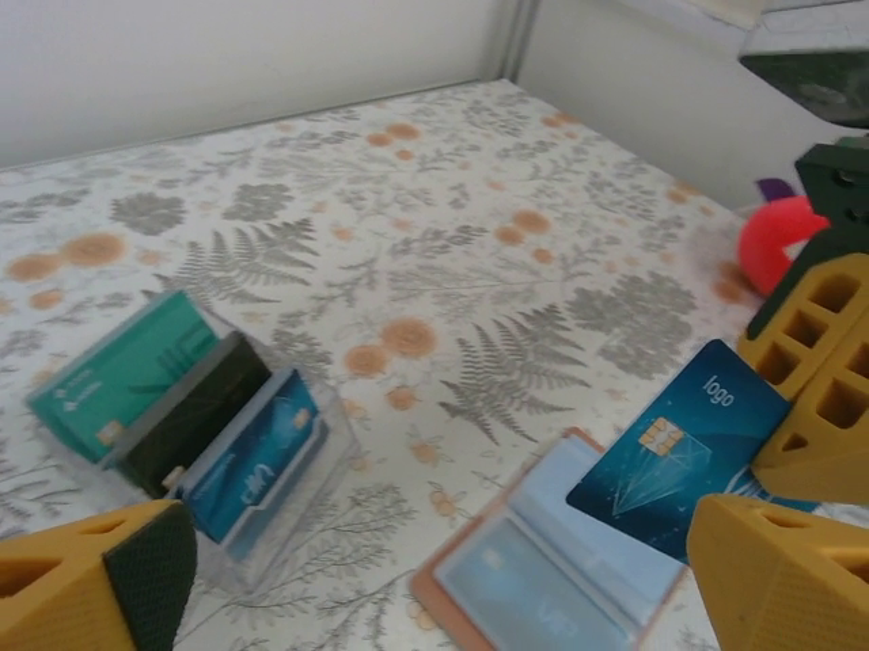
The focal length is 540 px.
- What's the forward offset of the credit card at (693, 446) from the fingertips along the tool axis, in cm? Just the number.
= 4.1
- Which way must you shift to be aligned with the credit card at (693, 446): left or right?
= right
